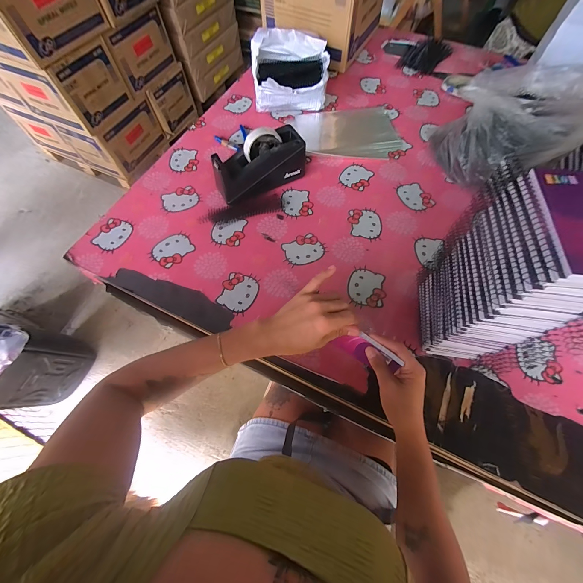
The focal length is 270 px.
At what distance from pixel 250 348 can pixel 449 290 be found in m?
0.305

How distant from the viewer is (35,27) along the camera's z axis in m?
1.178

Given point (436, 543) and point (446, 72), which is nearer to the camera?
point (436, 543)

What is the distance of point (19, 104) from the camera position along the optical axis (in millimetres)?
1679

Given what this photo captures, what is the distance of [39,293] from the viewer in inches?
61.31

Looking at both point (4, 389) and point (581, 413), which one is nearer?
point (581, 413)

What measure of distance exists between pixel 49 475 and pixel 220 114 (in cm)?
87.0

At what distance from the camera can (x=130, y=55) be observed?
61.37 inches

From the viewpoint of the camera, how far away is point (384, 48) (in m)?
0.929

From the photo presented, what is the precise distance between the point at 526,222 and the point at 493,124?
40.4 cm

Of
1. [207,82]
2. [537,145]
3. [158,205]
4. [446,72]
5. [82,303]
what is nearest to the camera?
[537,145]

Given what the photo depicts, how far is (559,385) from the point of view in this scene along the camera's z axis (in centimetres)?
45.3

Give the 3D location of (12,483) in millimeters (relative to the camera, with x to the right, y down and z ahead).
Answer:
(-200, 138, 196)

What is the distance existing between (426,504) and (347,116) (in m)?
0.882

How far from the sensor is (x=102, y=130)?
1.547 metres

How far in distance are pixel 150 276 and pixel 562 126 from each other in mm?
832

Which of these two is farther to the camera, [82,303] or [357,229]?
[82,303]

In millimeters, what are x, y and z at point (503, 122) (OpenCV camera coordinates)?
(413, -329, 523)

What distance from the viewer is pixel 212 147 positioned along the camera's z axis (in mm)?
719

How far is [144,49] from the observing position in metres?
1.621

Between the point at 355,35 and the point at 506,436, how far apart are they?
1.098m

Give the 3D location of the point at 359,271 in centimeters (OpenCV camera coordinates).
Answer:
(14.0, -4.1, 55.3)

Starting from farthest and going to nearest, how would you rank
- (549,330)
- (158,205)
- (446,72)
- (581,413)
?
(446,72) > (158,205) > (581,413) > (549,330)
